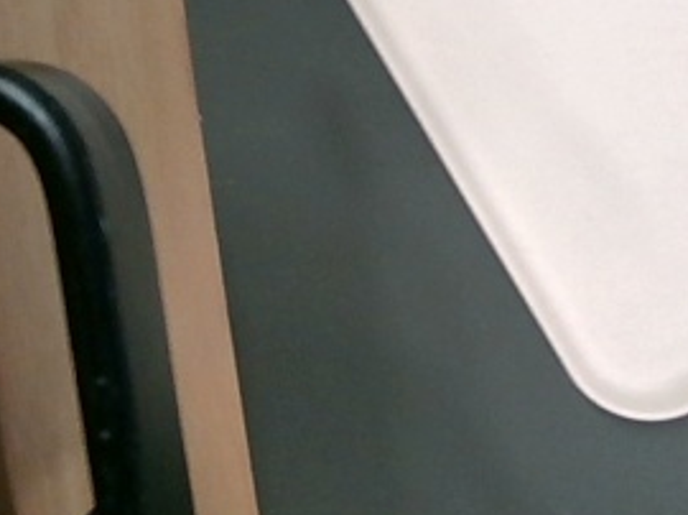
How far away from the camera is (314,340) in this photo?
42.0cm

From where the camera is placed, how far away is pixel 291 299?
42.0 centimetres

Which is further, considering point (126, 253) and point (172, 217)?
point (172, 217)

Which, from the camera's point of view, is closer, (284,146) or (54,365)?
(54,365)

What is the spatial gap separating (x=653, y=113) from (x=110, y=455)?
0.289 meters

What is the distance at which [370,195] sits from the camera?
401mm

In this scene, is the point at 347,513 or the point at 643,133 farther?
the point at 347,513

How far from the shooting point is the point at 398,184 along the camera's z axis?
0.396 meters

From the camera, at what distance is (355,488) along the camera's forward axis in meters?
0.429

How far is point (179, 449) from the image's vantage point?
5.22 inches

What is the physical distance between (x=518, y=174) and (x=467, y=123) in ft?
0.093

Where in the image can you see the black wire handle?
(82,297)

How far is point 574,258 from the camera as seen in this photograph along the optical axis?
0.382 meters

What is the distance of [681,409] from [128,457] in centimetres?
30.2

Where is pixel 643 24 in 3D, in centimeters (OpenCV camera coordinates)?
(11.3, -8.8, 35.6)

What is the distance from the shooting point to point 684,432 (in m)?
0.384

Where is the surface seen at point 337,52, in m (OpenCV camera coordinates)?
(-0.002, -0.082, 0.393)

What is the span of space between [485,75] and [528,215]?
0.190ft
